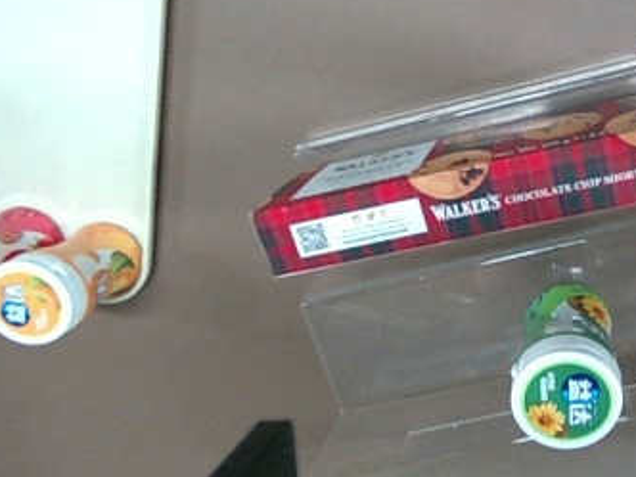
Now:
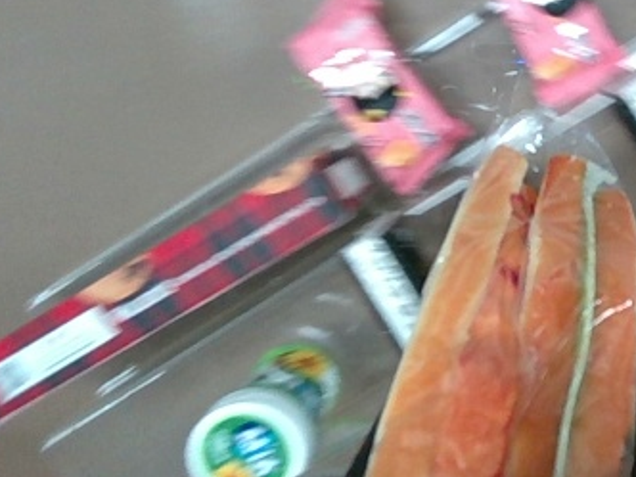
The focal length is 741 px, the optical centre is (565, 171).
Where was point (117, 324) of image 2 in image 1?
[434, 221]
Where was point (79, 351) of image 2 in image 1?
[389, 234]
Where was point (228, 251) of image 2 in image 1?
[569, 187]
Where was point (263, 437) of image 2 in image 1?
[590, 390]
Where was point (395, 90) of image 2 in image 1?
out of view
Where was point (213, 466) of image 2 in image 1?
[532, 403]
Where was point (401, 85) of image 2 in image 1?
out of view
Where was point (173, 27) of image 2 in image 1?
out of view
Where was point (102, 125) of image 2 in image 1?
out of view
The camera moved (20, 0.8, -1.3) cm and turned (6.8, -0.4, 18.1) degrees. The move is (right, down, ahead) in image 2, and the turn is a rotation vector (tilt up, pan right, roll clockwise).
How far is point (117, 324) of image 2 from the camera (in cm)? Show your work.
In image 1: (434, 221)
Lens distortion: small
Corrected for the turn = (434, 221) rotated by (-6.8, 0.4, -18.1) degrees = (473, 347)
Disparity in x = 473 - 117 = 356 px
Pixels from centre = 473 - 565 = -92 px
Depth = (focal length × move right - pixels from centre × move ahead) / disparity = (741 × 20 - (-92) × (-1.3)) / 356 = (14820 - 119.6) / 356 = 14700.4 / 356 = 41.3 cm
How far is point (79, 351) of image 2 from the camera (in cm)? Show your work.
In image 1: (389, 234)
Lens distortion: too large to triangulate
Depth by eye ≈ 40.8 cm
